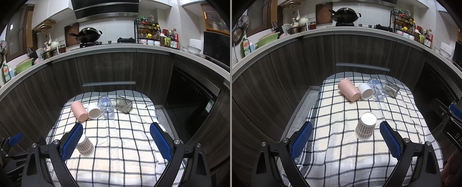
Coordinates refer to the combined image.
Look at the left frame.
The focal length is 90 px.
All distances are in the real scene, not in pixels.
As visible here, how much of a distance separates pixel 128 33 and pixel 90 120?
1.28m

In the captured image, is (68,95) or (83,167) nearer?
(83,167)

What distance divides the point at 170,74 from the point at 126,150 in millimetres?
878

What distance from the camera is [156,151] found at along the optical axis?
0.27 metres

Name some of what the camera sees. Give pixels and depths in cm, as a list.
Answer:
- cloth (122, 151): 29.5 cm

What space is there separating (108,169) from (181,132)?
2.457 feet

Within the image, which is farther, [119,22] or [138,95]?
[119,22]

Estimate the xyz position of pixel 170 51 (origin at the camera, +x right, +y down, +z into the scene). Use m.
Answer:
(0.537, -0.467, 0.664)

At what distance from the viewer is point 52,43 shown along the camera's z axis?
3.016 feet

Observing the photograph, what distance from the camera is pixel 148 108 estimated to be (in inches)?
19.18

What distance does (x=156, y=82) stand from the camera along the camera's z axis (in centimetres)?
89.1

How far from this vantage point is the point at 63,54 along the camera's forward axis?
0.70 m

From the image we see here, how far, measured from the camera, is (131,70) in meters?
0.83

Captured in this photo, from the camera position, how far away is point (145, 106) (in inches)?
19.64

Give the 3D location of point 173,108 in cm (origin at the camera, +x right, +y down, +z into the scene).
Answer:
(61.4, 10.7, 80.8)

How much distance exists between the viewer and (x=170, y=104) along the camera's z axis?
873 mm

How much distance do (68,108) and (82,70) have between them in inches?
18.91

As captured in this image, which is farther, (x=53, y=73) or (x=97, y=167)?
(x=53, y=73)
